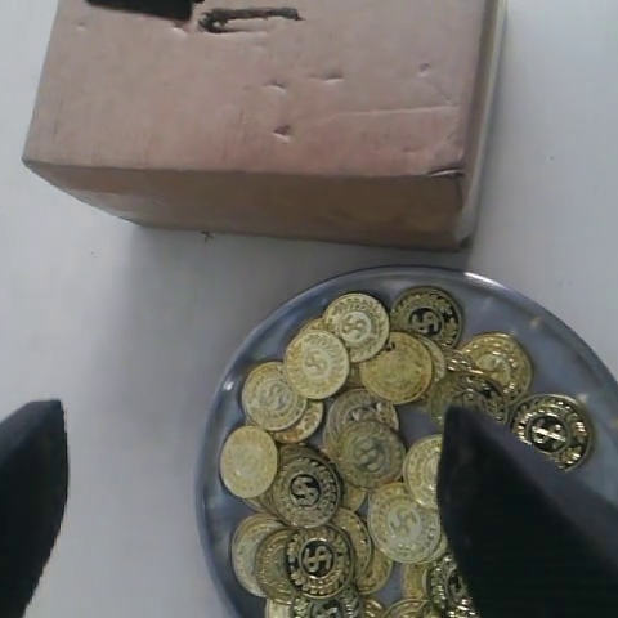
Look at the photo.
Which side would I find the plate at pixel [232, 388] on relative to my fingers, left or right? left
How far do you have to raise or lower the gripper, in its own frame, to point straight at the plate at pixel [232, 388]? down by 9.8 cm
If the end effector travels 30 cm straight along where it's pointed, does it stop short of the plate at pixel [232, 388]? no
